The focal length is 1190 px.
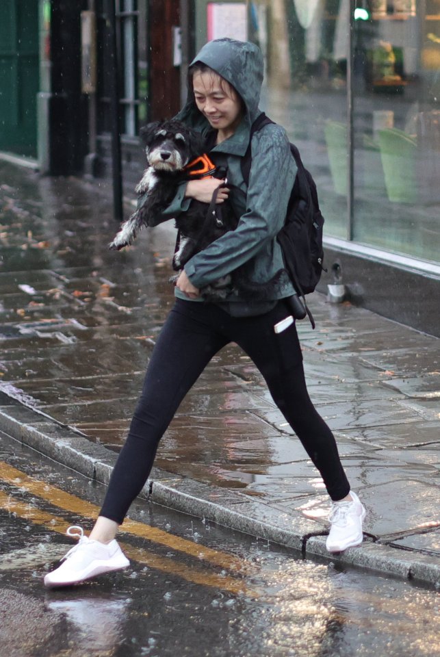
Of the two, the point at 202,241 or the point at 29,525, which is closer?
the point at 202,241

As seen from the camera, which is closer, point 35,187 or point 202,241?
point 202,241

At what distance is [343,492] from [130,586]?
0.94m

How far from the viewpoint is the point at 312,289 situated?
4.46 metres

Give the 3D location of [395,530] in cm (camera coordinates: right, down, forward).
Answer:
(71, 82, 481)

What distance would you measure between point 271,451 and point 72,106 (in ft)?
47.6

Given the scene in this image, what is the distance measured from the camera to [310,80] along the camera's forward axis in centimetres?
1094

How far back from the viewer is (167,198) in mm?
4320

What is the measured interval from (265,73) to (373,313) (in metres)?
3.42

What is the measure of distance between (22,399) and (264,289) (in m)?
3.12

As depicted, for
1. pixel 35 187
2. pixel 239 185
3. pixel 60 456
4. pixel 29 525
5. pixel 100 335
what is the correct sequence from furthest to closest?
pixel 35 187, pixel 100 335, pixel 60 456, pixel 29 525, pixel 239 185

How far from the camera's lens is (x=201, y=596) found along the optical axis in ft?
14.0

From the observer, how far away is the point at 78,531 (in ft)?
16.5

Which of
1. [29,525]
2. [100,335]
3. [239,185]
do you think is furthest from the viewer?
[100,335]

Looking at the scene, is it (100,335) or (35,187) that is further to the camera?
(35,187)

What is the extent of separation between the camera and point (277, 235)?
435 cm

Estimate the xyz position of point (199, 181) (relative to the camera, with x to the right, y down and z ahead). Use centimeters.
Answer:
(-7, -53, 427)

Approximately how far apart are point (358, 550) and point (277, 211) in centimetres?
138

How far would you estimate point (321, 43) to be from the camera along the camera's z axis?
1066cm

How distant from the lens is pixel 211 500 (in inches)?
204

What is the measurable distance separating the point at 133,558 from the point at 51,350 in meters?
3.76

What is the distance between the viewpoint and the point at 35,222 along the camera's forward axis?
1455 centimetres

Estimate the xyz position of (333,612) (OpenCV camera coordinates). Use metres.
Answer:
(0.39, 0.98, 4.11)
